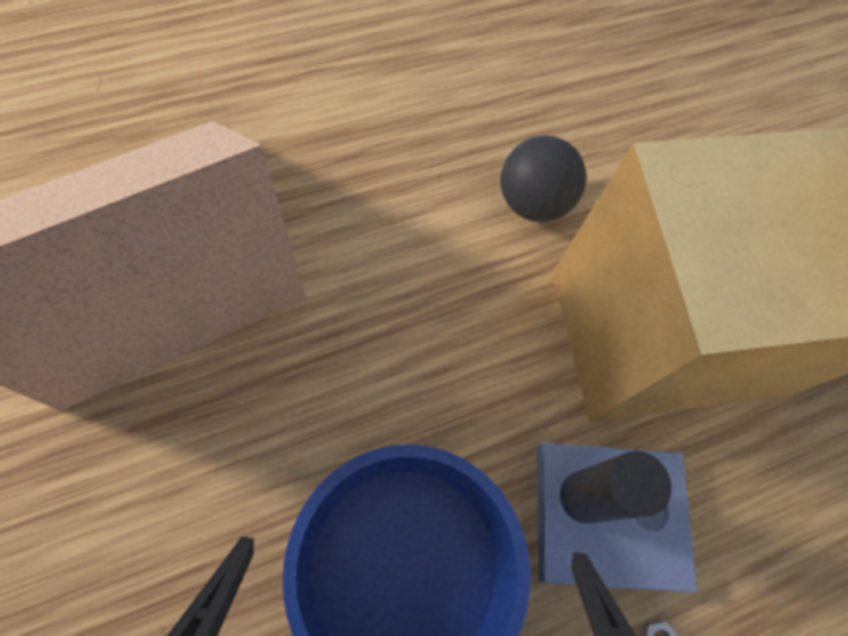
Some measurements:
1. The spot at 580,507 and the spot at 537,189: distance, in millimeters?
144 mm.
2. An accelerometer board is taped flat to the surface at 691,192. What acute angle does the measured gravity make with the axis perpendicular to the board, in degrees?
0 degrees.
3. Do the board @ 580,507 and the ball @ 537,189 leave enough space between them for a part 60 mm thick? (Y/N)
Y.
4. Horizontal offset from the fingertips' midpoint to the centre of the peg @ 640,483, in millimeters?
81 mm.
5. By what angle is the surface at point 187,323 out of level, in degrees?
90 degrees.
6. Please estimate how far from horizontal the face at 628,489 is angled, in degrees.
0 degrees.
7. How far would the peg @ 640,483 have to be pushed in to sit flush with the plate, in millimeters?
58 mm.
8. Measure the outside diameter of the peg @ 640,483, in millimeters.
22 mm.
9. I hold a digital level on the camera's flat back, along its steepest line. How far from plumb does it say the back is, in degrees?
68 degrees.
